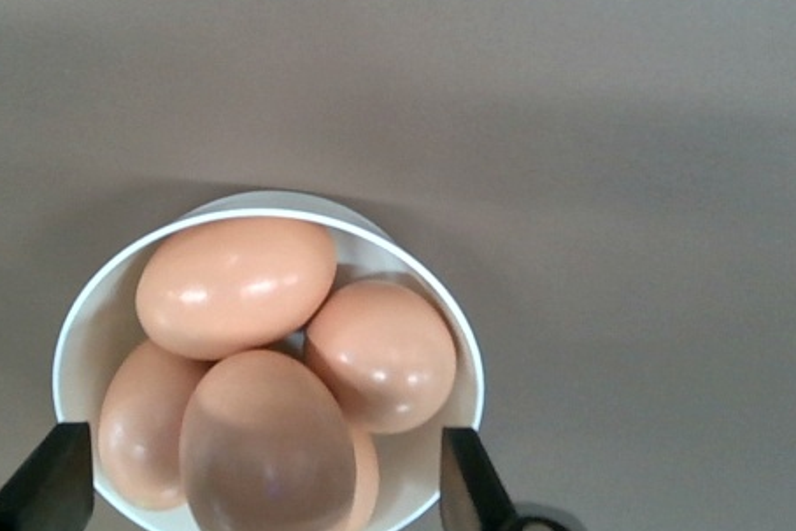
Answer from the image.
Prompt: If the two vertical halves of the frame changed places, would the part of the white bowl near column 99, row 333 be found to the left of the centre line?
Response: No

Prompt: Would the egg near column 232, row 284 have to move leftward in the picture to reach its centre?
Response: No

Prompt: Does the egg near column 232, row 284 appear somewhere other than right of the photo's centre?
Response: Yes

